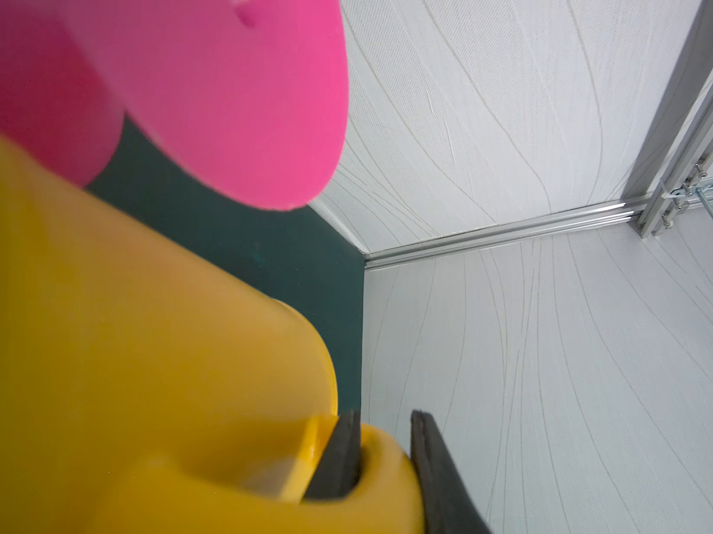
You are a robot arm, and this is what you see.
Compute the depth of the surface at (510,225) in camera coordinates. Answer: 0.594m.
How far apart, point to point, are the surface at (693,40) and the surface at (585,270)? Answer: 0.347m.
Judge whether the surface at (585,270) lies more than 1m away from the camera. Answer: No.
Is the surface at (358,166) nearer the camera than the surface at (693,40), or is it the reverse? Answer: The surface at (693,40).
